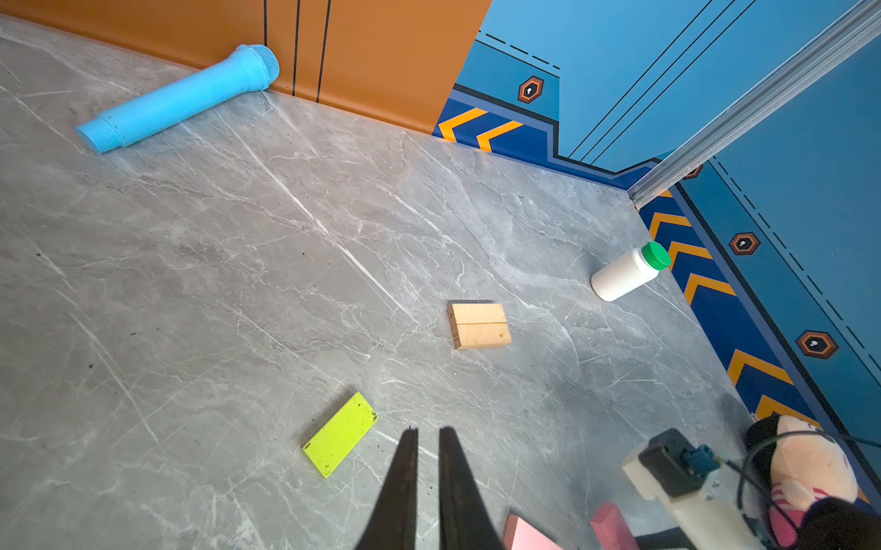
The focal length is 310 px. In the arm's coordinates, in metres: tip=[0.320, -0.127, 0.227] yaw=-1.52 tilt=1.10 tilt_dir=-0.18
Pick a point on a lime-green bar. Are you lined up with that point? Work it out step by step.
Lime-green bar: pixel (341, 433)
Where the gripper would land if it went straight down: (324, 474)
Offset right in the image ≈ 0.008 m
Offset up in the image ≈ 0.028 m
Image right, in the arm's axes = (cos(yaw), sin(yaw)) = (cos(-1.52), sin(-1.52)) = (0.051, -0.999)
Image up, in the arm's axes = (-sin(yaw), cos(yaw)) = (0.999, 0.051)
Move = offset right · image right + offset up · image up = 0.008 · (0.051, -0.999) + 0.028 · (0.999, 0.051) = (0.028, -0.007) m
Goal = tip + move = (0.320, -0.127) + (0.028, -0.007) = (0.348, -0.134) m
Length of the move = √(0.028² + (-0.007)²) = 0.029 m
Lined up (within 0.02 m)? 0.029 ≥ 0.02, so no
